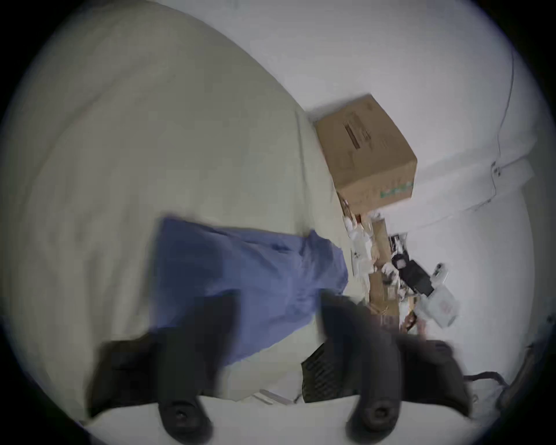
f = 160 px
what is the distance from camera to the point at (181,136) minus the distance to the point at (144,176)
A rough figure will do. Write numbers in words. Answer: five centimetres
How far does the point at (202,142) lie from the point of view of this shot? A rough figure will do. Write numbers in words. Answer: twenty-one centimetres
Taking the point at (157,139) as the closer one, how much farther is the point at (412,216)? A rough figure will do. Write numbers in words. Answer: one hundred ninety-one centimetres
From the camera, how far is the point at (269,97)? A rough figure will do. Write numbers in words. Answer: fifty-three centimetres
